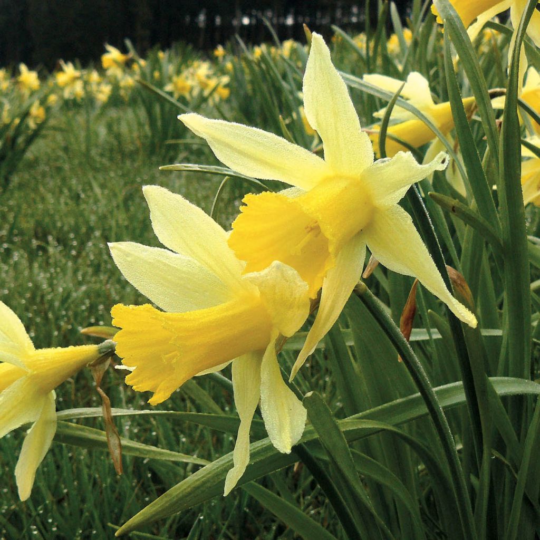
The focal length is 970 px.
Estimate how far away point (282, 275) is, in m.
0.16
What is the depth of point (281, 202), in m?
0.17
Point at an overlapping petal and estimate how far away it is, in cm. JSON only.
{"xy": [258, 152], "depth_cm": 17.7}
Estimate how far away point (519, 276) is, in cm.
19.4
